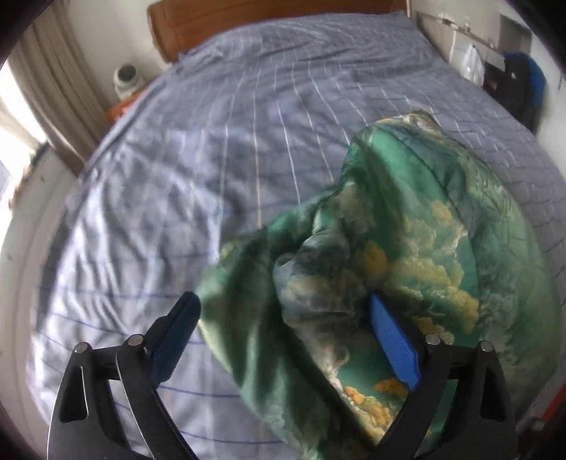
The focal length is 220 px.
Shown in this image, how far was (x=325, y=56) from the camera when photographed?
0.595 meters

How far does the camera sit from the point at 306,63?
0.544 metres

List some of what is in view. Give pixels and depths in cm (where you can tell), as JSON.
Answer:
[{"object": "bed", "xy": [212, 141], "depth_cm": 34.2}, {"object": "garment", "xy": [406, 255]}, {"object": "brown headboard", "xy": [267, 15]}]

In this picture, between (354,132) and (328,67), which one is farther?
(328,67)

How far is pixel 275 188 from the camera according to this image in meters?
0.269

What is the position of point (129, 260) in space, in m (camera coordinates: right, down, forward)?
(-0.208, 0.036, 0.245)

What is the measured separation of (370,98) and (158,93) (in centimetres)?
75.1

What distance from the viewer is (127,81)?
103.6 cm

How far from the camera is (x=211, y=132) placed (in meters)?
0.361

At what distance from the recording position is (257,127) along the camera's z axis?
0.347 metres

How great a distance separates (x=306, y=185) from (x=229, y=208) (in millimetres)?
99

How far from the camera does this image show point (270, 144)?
314 millimetres

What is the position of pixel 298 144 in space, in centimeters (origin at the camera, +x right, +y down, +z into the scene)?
(2.4, -13.5, 31.1)

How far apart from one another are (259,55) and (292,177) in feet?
2.538

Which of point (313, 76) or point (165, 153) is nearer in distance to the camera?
point (165, 153)

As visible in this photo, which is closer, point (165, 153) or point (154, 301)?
point (154, 301)

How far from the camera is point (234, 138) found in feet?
1.104
